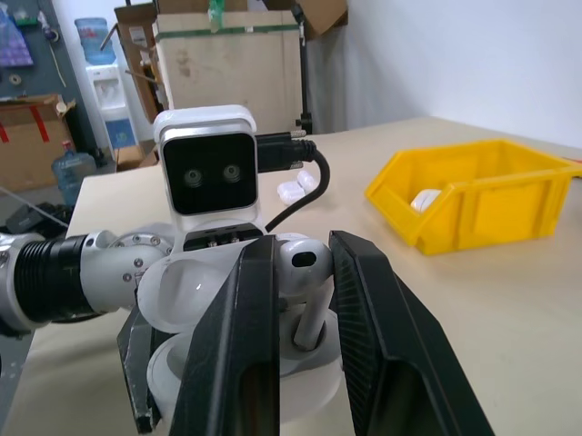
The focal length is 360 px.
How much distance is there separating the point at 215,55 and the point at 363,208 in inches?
26.63

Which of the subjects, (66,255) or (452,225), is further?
(452,225)

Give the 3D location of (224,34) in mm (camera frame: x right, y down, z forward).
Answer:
(-157, -472, 921)

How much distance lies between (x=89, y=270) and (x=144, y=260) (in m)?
0.034

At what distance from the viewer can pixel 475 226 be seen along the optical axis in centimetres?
34.1

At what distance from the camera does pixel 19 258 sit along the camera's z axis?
0.722 ft

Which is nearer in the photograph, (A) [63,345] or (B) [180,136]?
(B) [180,136]

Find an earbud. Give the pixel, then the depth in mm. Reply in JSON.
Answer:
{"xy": [308, 276], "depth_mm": 93}

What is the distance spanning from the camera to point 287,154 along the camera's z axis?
176 mm

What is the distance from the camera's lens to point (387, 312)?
65mm

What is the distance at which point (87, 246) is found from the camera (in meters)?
0.226

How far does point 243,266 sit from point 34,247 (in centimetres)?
21.6

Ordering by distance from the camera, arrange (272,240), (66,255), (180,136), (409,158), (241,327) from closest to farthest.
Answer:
(241,327)
(272,240)
(180,136)
(66,255)
(409,158)

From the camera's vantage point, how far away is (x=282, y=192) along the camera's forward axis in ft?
1.585

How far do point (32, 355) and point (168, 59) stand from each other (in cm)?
81.5

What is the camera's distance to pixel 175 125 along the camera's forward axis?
0.484 ft

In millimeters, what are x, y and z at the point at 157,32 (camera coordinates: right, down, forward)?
(-311, -451, 871)

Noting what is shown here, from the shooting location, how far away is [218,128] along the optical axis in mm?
148
